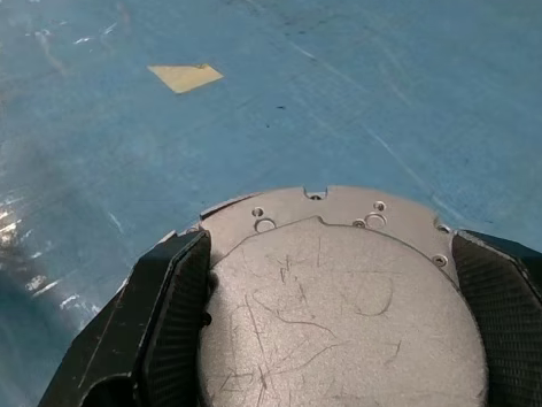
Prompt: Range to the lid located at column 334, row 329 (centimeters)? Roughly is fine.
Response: 8

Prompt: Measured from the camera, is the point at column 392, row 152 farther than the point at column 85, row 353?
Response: Yes.

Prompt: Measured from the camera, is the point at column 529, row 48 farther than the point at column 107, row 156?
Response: Yes.

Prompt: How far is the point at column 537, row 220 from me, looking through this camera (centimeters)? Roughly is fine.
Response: 16

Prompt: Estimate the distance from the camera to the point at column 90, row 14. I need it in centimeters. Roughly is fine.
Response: 26

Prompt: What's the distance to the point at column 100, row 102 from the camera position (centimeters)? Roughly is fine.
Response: 21

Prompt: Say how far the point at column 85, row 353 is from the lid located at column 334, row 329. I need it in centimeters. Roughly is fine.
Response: 4

